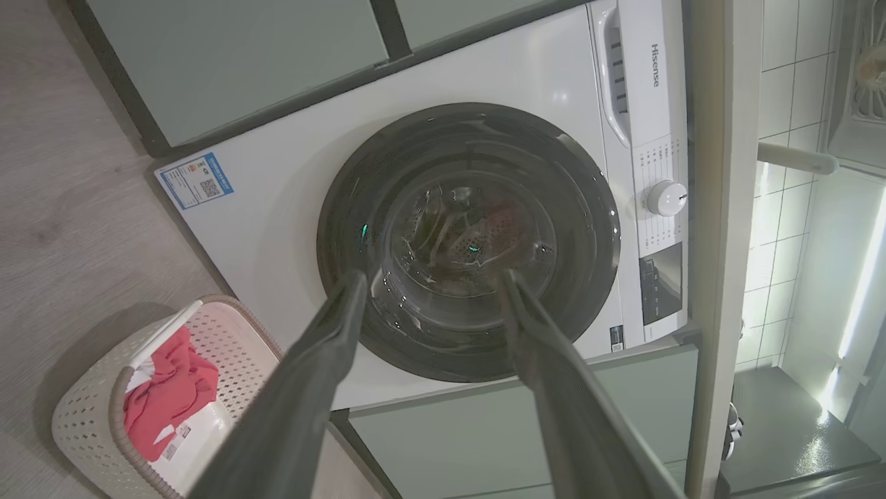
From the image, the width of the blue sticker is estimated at 7 cm.
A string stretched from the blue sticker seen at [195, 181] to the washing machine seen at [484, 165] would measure 47 cm.
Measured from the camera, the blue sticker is 55 cm away.
